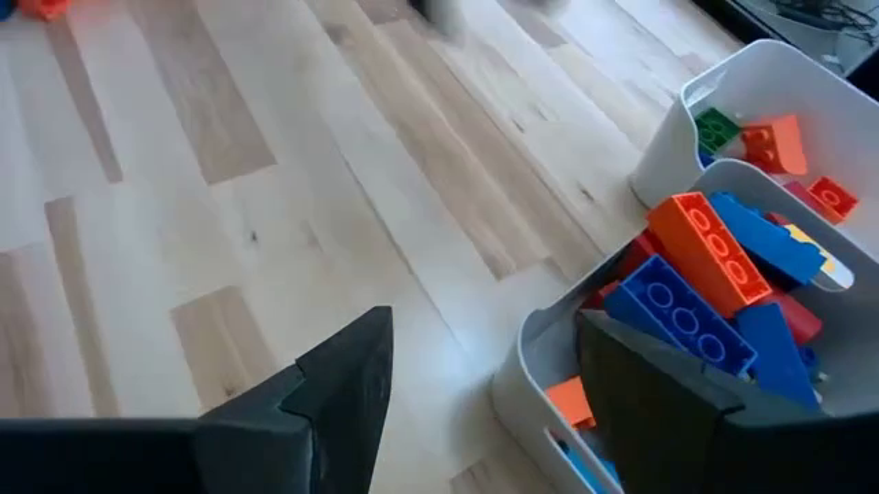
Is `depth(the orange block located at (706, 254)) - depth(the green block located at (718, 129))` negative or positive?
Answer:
Negative.
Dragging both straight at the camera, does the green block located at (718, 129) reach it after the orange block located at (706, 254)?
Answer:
Yes.
